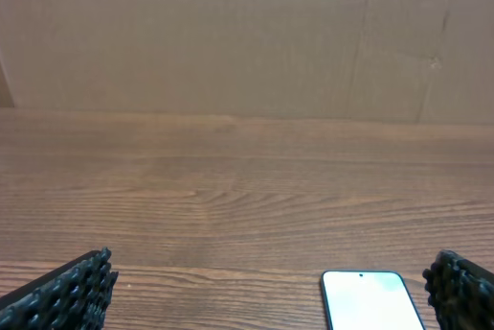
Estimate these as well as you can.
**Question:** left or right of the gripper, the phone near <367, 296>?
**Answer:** Right

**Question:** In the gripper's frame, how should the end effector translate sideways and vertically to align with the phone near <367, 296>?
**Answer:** Right by 95 mm, then down by 158 mm

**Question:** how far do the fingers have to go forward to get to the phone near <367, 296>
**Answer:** 122 mm

